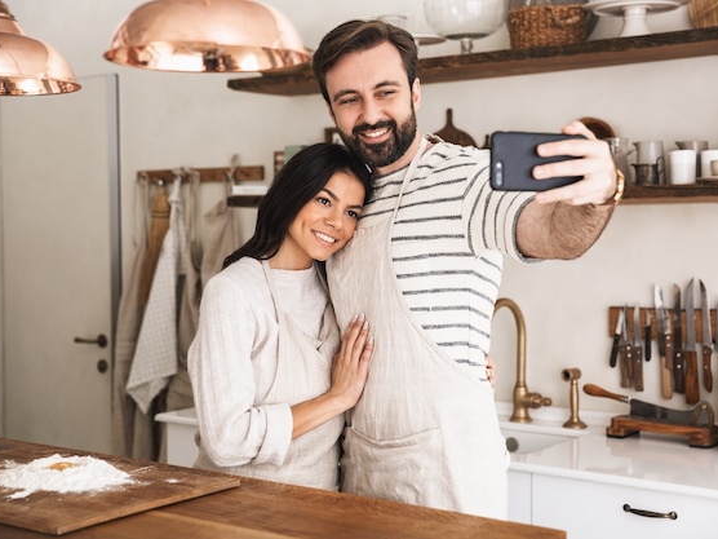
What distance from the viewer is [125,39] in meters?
1.69

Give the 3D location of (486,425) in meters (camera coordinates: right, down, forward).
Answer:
(0.25, 0.31, 2.04)

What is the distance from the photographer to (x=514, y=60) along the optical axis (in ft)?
9.92

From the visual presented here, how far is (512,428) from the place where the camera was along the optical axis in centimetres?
323

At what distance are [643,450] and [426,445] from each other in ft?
3.45

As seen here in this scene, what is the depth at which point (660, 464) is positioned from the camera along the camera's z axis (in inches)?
105

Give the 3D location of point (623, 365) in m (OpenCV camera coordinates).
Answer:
(0.80, 0.29, 3.11)

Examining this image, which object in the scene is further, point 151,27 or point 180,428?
point 180,428

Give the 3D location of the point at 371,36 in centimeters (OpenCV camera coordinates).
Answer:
(3, -48, 211)

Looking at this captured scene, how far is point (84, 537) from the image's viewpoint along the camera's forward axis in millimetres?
1606

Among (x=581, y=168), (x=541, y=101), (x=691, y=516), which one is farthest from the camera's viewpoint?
(x=541, y=101)

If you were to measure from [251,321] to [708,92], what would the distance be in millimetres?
1599

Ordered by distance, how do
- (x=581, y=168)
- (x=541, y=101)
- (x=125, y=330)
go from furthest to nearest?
(x=125, y=330) → (x=541, y=101) → (x=581, y=168)

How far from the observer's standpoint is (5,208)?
4.63 metres

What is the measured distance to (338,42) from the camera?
2.12 metres

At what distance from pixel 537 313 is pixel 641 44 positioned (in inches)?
36.3

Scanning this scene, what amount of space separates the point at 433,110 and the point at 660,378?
3.76 feet

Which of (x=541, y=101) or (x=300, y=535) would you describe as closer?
(x=300, y=535)

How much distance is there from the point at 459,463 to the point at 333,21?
2.10 metres

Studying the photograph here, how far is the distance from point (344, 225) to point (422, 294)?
0.25 meters

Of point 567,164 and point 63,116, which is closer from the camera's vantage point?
point 567,164

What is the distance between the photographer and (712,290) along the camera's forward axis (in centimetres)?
297

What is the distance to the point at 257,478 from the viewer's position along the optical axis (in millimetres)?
2037
